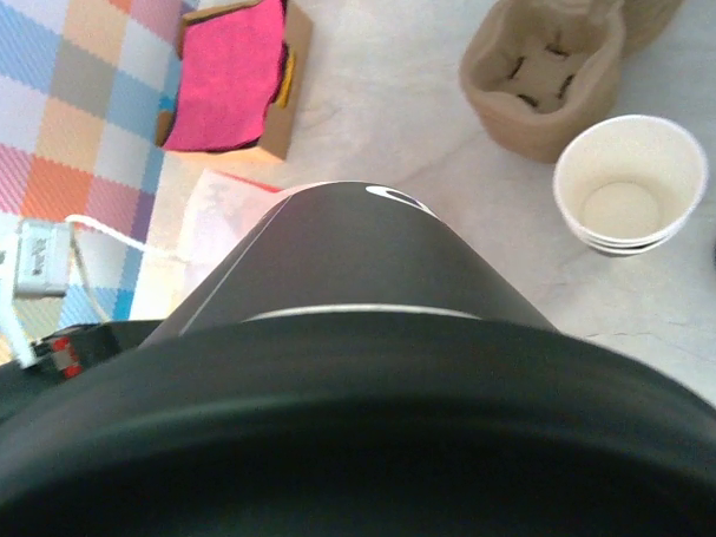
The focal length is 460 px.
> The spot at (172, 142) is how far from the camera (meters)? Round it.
about 0.67 m
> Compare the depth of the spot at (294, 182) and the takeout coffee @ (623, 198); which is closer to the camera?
the takeout coffee @ (623, 198)
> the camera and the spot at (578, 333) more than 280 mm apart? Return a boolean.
true
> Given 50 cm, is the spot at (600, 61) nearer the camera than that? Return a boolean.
true
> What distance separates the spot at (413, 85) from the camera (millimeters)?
about 563 mm
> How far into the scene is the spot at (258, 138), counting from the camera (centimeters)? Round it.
about 59 cm
